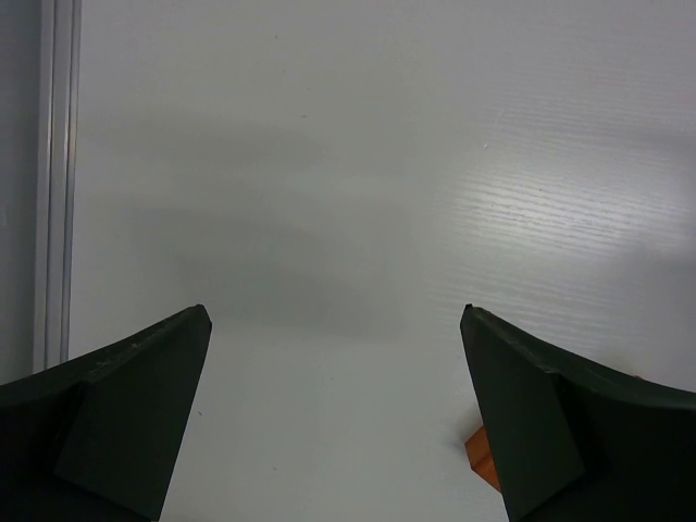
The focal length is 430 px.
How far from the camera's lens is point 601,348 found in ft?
0.920

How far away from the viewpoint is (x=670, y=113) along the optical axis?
9.99 inches

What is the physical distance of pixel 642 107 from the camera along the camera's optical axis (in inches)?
10.02

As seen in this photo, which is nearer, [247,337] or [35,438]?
[35,438]

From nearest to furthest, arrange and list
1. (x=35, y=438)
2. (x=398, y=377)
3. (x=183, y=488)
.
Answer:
1. (x=35, y=438)
2. (x=398, y=377)
3. (x=183, y=488)

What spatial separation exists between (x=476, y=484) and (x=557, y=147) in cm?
23.9

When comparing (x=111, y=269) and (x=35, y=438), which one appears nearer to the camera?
(x=35, y=438)

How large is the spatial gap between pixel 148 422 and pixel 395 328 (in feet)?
0.672

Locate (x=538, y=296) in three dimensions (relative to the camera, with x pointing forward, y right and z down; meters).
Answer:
(0.279, 0.123, 0.023)

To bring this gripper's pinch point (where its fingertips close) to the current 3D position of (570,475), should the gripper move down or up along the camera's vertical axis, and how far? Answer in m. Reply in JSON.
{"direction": "down", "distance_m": 0.020}

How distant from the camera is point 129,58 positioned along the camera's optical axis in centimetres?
28.1

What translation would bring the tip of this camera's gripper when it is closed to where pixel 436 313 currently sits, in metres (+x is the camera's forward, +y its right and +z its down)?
(0.139, 0.064, 0.017)

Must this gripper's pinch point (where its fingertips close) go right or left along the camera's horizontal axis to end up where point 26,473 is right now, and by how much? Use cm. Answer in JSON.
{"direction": "left", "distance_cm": 4.4}

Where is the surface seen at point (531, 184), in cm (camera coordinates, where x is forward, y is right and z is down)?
(26.8, 11.3, -4.9)

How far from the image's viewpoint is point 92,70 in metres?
0.285

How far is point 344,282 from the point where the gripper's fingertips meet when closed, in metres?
0.142

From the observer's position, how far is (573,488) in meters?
0.075

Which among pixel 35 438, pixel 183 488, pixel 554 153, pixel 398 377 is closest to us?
pixel 35 438

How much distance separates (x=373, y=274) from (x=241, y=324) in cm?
10.1

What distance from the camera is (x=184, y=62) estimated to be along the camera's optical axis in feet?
0.912

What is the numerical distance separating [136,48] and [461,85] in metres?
0.214

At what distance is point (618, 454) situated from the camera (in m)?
0.062

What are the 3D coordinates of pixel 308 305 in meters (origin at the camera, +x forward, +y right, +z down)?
(0.297, -0.030, 0.030)

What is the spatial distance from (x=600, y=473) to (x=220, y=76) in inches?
11.41

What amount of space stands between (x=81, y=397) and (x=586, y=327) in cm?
28.8

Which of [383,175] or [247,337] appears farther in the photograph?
[247,337]

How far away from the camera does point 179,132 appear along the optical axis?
28.6 cm
